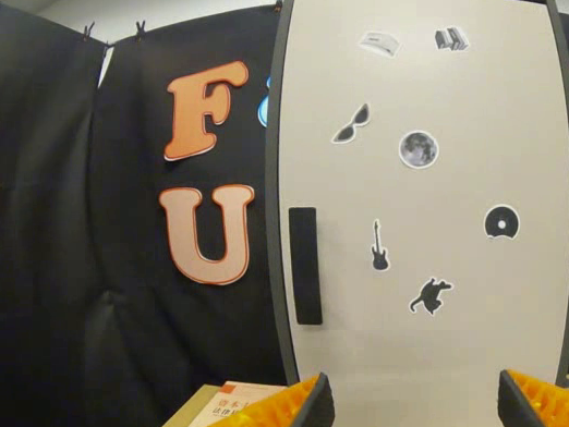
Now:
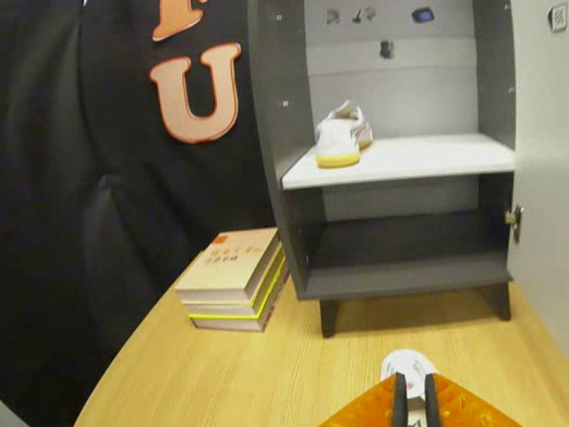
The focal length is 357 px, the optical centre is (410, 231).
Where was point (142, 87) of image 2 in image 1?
[151, 207]
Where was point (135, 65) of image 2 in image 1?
[146, 180]
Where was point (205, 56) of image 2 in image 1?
[217, 193]
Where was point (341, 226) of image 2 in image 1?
hidden
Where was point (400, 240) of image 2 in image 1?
hidden
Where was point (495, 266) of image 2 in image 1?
out of view
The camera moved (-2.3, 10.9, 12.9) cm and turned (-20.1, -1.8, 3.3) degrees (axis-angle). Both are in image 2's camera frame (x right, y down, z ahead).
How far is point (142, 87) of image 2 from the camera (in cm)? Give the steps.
Same point in image 1: (151, 207)
Lens distortion: too large to triangulate
Depth ≈ 74.9 cm
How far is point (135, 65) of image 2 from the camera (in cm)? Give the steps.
Same point in image 1: (146, 180)
Lens distortion: too large to triangulate
Depth ≈ 71.2 cm
